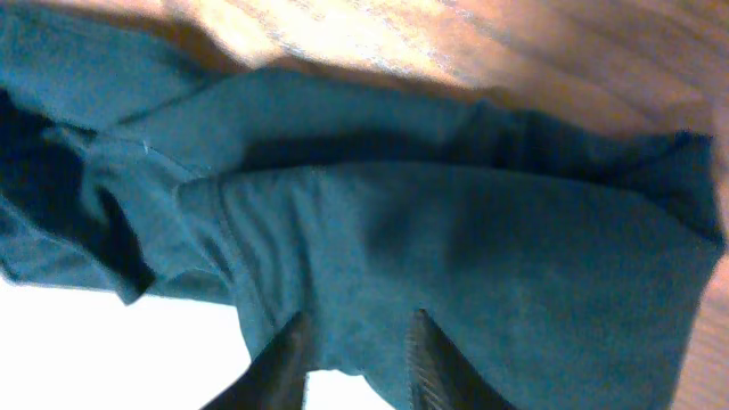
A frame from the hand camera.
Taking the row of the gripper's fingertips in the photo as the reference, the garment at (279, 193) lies above it.
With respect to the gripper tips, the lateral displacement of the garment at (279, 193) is 3.2 centimetres to the left.
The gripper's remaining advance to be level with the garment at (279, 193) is 6.0 centimetres.
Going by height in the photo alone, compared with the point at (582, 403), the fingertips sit higher.
